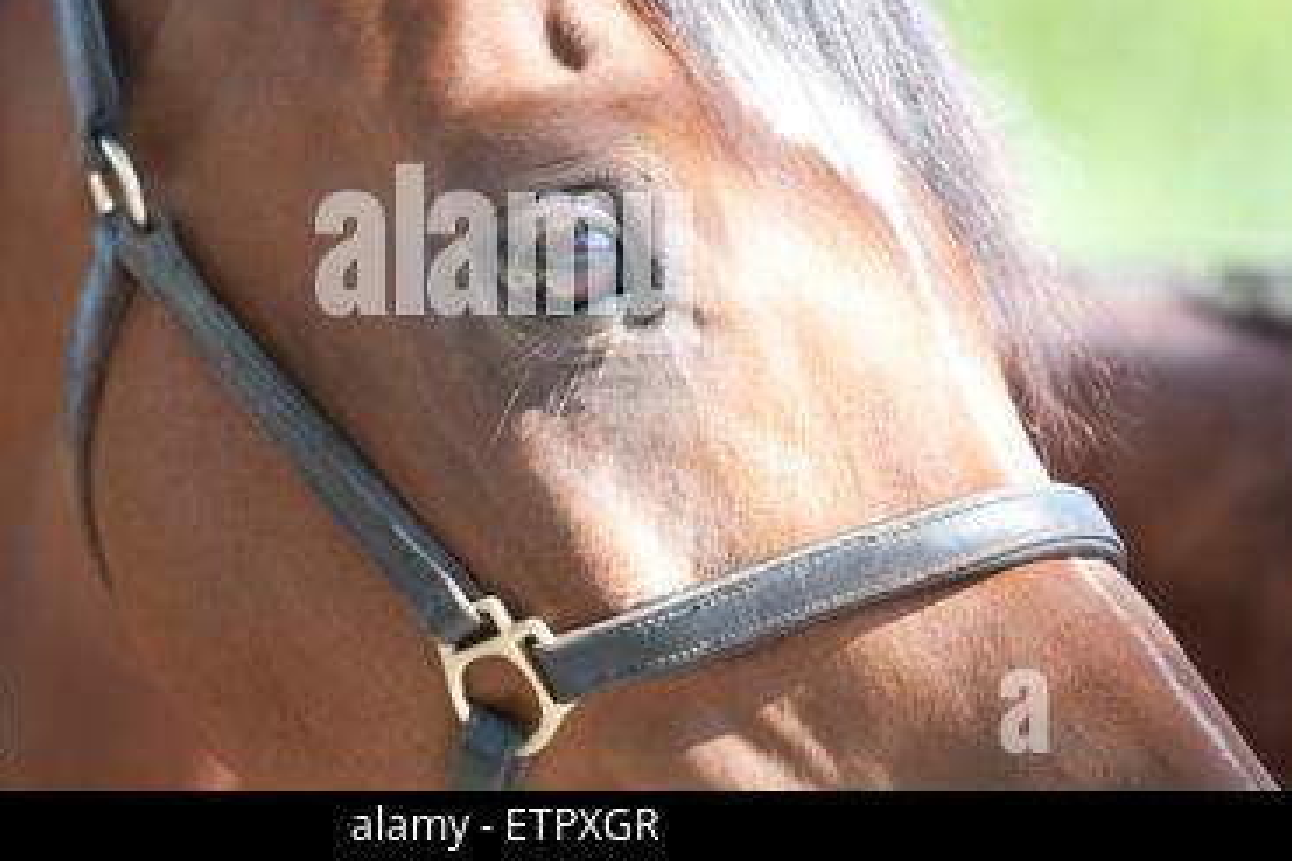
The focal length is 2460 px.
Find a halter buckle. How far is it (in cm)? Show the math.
Pixel: (516, 656)
Edge pixels: (474, 603), (551, 740)
Apparent size = sqrt((551 - 474)^2 + (740 - 603)^2) = 157 px
Actual size ≈ 6.0 cm
Depth = focal length * actual size / apparent size = 2460 * 6.0 / 157 = 94.0 cm
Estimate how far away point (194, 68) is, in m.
1.038
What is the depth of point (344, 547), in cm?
98.3
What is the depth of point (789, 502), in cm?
91.5
